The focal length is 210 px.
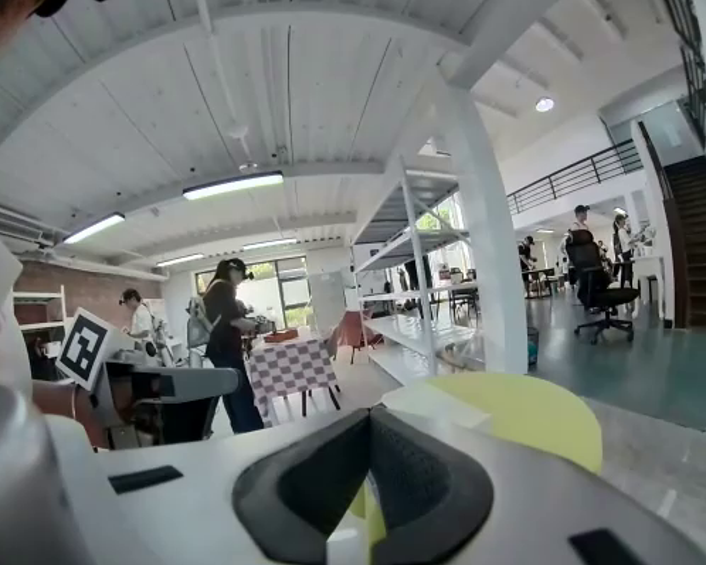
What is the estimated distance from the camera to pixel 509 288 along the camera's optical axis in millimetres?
1211

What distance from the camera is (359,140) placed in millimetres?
2384

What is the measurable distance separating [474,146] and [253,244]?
4470mm

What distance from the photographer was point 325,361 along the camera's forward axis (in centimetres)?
172.7

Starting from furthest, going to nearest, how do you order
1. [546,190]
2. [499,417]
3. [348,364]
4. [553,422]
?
[546,190] > [348,364] > [499,417] > [553,422]

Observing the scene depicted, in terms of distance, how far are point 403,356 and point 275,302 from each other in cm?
324.6

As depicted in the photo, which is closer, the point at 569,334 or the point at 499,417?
the point at 499,417

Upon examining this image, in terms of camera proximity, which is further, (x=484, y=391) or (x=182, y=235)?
(x=182, y=235)

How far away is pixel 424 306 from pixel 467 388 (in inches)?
31.57

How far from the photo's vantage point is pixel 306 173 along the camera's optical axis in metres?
2.67

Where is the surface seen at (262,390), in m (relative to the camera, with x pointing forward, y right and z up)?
(1.574, -0.750, -0.864)

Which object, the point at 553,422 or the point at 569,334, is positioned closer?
the point at 553,422

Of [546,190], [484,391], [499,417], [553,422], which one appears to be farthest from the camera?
[546,190]

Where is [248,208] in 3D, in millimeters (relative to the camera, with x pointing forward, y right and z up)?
(3598, -1853, 1320)

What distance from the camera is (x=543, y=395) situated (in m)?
0.40

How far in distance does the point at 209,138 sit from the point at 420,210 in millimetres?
2345

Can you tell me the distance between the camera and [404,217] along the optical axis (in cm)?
233.8

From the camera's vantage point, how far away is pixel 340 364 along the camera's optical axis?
3.25 metres

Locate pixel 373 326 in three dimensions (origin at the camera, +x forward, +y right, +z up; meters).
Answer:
(2.782, 0.268, -0.579)

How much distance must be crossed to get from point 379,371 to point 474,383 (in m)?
2.29

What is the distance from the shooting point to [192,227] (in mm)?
3636

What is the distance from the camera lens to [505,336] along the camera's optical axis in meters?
1.18

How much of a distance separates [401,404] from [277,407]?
2195mm
